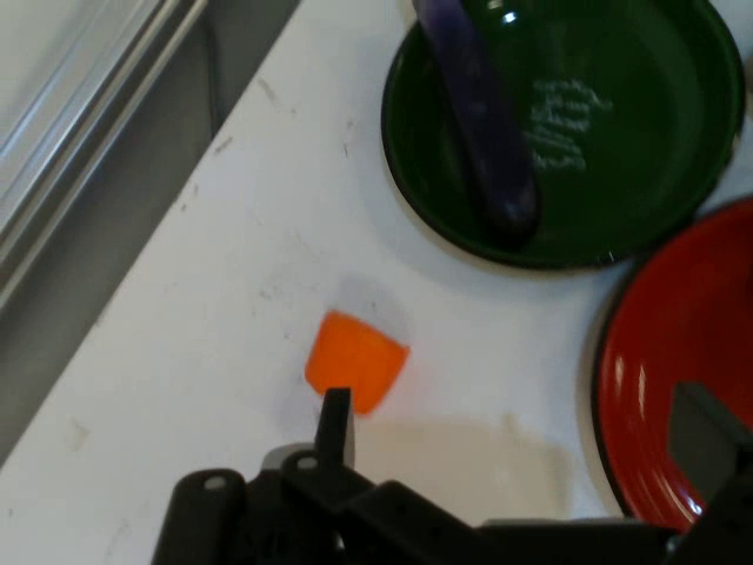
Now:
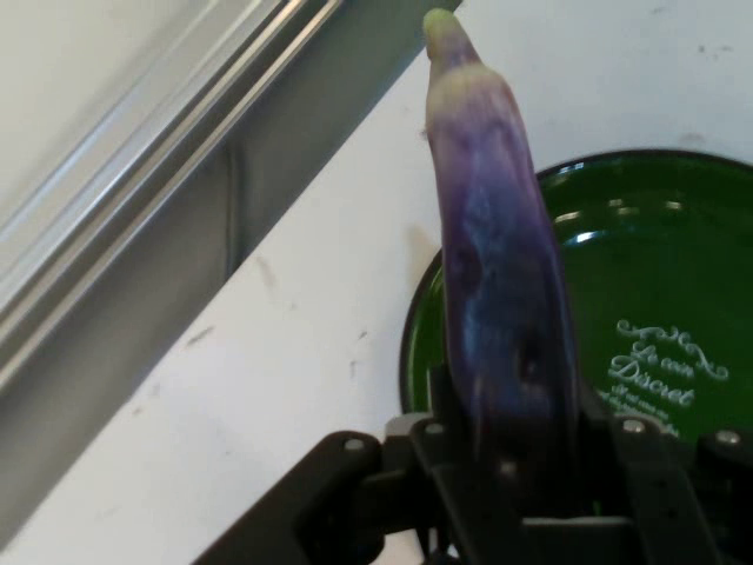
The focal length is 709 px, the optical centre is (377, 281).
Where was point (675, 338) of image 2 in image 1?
[575, 86]
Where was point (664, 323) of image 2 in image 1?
[565, 77]
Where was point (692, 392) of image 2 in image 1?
[588, 121]
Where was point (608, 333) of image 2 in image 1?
[528, 91]
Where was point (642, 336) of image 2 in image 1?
[552, 88]
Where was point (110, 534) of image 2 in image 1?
[182, 291]
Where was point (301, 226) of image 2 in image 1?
[289, 51]
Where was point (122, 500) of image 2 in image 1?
[187, 267]
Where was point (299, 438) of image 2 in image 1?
[313, 203]
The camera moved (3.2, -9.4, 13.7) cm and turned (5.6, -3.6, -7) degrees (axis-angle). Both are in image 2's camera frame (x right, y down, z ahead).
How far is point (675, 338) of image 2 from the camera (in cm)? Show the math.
In image 1: (575, 86)
Lens distortion: small
Corrected for the turn = (575, 86) rotated by (-5.6, 3.6, 7) degrees = (638, 184)
Parallax in y = 184 − 338 = -154 px
Pixels from centre = 184 − 281 = -97 px
Depth = (focal length × move down − pixels from centre × move ahead) ÷ parallax = (709 × (-9.4) − (-97) × 13.7) ÷ (-154) = (-6664.6 − (-1328.9)) ÷ (-154) = -5335.7 ÷ (-154) = 34.6 cm
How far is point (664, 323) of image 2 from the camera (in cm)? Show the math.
In image 1: (565, 77)
Lens distortion: small
Corrected for the turn = (565, 77) rotated by (-5.6, 3.6, 7) degrees = (628, 174)
Parallax in y = 174 − 323 = -149 px
Pixels from centre = 174 − 281 = -107 px
Depth = (focal length × move down − pixels from centre × move ahead) ÷ parallax = (709 × (-9.4) − (-107) × 13.7) ÷ (-149) = (-6664.6 − (-1465.9)) ÷ (-149) = -5198.7 ÷ (-149) = 34.9 cm
